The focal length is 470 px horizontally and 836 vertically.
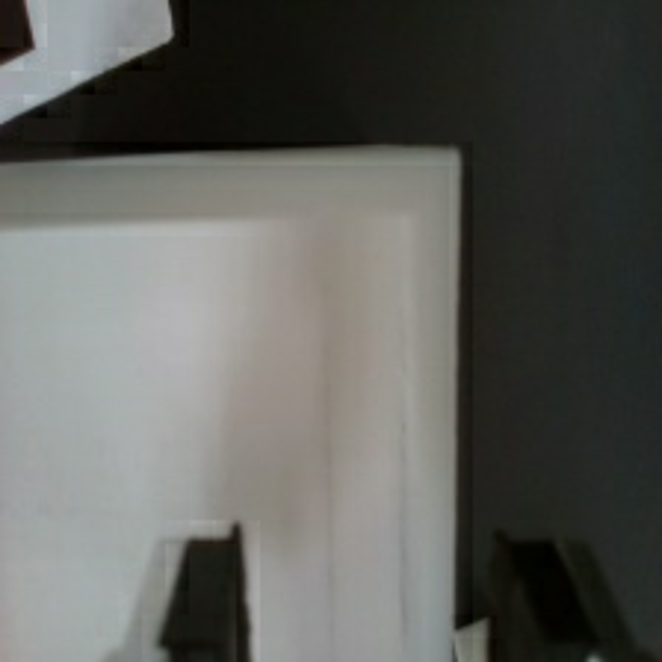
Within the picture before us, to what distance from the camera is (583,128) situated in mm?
175

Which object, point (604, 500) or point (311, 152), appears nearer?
point (311, 152)

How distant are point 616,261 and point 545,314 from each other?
0.095ft

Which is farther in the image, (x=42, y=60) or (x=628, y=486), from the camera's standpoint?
(x=628, y=486)

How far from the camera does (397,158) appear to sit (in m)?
0.17

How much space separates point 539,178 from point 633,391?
0.06 meters

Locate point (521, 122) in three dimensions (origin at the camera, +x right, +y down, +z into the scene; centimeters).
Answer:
(6.9, -4.3, 17.4)

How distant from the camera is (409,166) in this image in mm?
167

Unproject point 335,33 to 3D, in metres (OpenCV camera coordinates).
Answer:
(0.000, -0.060, 0.170)

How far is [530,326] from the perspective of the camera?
0.604 ft

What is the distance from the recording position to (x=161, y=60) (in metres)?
0.17

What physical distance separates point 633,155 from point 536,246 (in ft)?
0.13

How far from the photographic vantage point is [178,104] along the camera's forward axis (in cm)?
17.1

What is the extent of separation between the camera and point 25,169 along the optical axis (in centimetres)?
15.9

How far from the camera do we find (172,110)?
17.1 cm

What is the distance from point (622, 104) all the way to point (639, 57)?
0.01 metres

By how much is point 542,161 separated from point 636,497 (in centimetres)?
9.1

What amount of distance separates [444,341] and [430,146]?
4.2 centimetres

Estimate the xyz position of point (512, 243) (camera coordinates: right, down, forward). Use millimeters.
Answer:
(68, -18, 180)

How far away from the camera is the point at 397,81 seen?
0.17 metres
